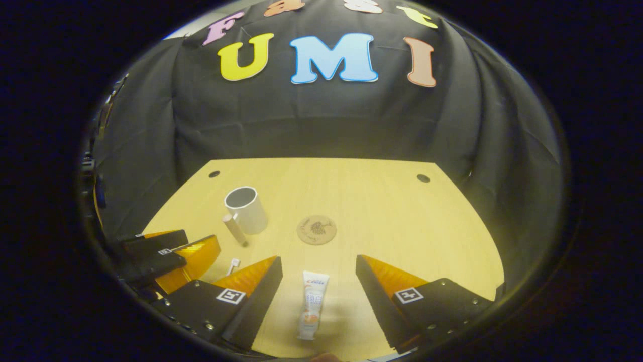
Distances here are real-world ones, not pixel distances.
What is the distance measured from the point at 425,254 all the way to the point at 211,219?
20.92 inches

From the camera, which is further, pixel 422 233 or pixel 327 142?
pixel 327 142

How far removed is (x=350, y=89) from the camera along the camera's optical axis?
0.519 m

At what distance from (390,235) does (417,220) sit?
97mm

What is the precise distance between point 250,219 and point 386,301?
294 mm

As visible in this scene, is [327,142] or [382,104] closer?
[382,104]

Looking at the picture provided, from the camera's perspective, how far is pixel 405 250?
28.0 centimetres

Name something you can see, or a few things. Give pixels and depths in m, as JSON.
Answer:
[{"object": "white toothpaste tube", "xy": [312, 305], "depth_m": 0.171}]

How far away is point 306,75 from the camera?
0.518 meters

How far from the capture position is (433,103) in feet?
1.547

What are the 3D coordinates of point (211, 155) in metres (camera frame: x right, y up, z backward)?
(-0.653, 0.205, -0.776)

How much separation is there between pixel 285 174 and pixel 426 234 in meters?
0.490

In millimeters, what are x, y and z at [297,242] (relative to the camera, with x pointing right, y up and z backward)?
(-51, -133, -313)

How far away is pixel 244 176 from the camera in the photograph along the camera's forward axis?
55.5cm

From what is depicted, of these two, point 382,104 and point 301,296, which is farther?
point 382,104

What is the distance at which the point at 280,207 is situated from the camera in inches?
16.04

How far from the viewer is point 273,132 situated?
0.697 meters

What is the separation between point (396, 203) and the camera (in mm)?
411
